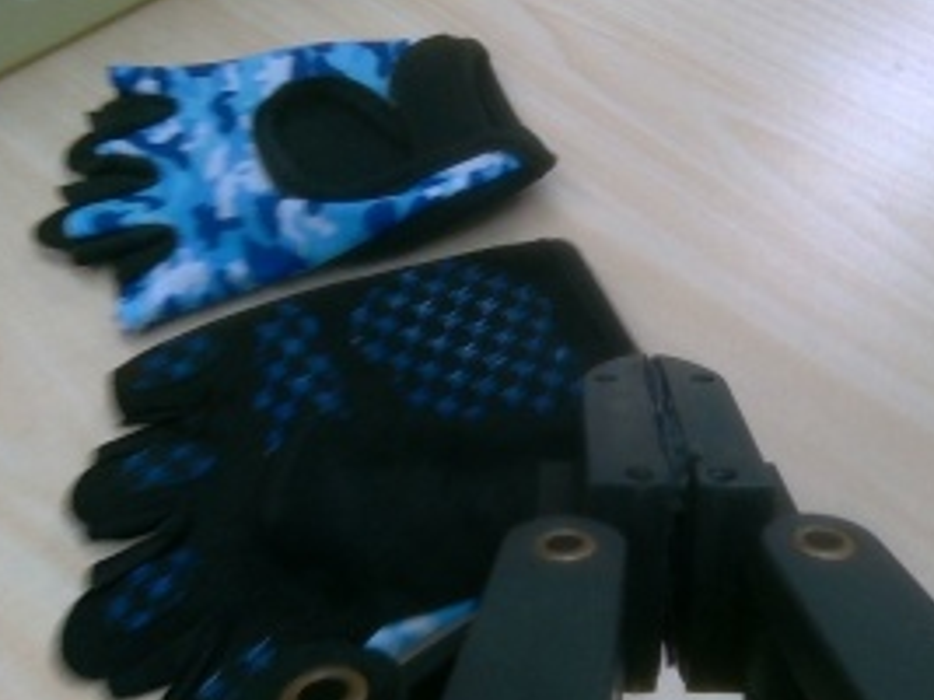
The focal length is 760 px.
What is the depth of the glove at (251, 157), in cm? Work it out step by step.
Real size ~ 12.5 cm
Edges: (39, 226), (495, 78)
Size in the image = sqrt((495 - 39)**2 + (226 - 78)**2) = 479 px
Depth = focal length * real size / size in the image = 760 * 12.5 / 479 = 19.8 cm
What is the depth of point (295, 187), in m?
0.189
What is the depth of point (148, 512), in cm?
14.9
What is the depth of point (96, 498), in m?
0.151
